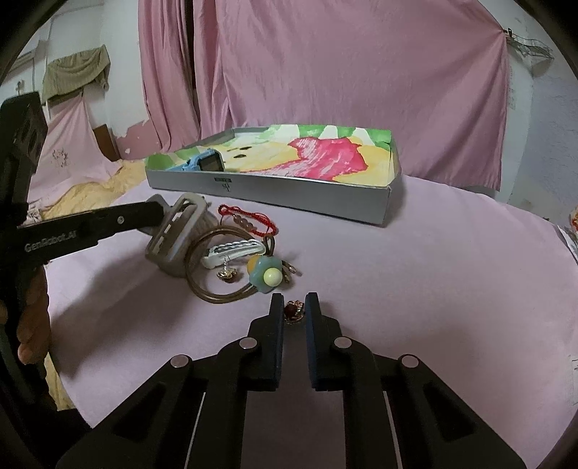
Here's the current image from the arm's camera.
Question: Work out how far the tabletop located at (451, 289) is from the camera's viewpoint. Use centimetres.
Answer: From the lens, the tabletop located at (451, 289) is about 13.0 centimetres away.

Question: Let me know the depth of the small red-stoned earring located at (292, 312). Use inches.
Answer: The range from the camera to the small red-stoned earring located at (292, 312) is 4.8 inches.

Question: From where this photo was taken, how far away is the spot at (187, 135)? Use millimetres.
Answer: Measured from the camera, the spot at (187, 135) is 1328 millimetres away.

